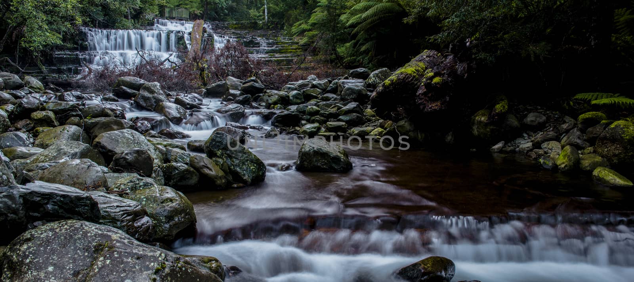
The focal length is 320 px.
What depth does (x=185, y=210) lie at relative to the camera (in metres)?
3.05

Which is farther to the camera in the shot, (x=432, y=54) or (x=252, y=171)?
(x=432, y=54)

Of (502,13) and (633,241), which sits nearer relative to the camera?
(633,241)

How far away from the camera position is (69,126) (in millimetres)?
5273

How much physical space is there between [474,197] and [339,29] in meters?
13.5

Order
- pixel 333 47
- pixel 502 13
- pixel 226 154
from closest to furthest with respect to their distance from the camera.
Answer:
1. pixel 226 154
2. pixel 502 13
3. pixel 333 47

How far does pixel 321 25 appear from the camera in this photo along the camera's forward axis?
1628cm

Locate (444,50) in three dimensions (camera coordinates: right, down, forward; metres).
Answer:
(2.97, -2.10, 7.54)

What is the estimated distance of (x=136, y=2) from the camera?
20688mm

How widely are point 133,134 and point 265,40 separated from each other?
20.5m

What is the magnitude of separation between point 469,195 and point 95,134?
5.94m

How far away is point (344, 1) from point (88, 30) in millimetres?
13921

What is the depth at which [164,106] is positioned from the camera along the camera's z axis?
8508 mm

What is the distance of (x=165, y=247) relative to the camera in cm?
282

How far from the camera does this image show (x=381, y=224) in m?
3.52

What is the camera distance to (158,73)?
12.5 m

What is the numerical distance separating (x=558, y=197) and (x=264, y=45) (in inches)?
824

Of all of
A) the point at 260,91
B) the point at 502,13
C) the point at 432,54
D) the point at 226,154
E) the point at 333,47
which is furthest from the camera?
the point at 333,47

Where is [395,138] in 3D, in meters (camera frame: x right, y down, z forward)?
(1.88, -0.06, 7.78)

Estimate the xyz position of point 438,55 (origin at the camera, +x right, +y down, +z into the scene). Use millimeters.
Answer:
(2814, -1967, 7477)

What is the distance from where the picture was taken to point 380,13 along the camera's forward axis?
38.5ft

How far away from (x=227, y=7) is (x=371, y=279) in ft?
120

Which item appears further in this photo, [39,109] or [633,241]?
[39,109]
